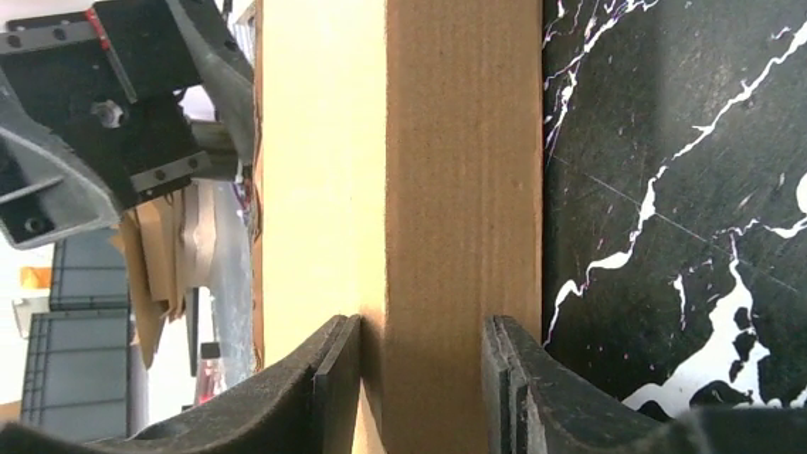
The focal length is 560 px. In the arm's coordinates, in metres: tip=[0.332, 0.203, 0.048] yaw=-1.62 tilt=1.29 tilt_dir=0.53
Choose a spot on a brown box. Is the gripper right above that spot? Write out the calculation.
Brown box: pixel (402, 80)
Spot straight below the gripper: (534, 322)
Offset right in the image ≈ 0.014 m, after correcting for the viewing angle (in raw pixels, the point is left of the landing spot)
Offset up in the image ≈ 0.061 m
Image right, in the arm's axes = (cos(yaw), sin(yaw)) = (cos(-1.62), sin(-1.62)) = (-0.049, -0.999)
Image up, in the arm's axes = (-sin(yaw), cos(yaw)) = (0.999, -0.049)
Move = offset right × image right + offset up × image up = 0.014 × (-0.049, -0.999) + 0.061 × (0.999, -0.049) = (0.060, -0.017) m
Goal = tip + move = (0.332, 0.203) + (0.060, -0.017) = (0.392, 0.186) m
Length of the move = √(0.060² + (-0.017)²) = 0.062 m
Lined up (within 0.02 m)? 0.062 ≥ 0.02, so no
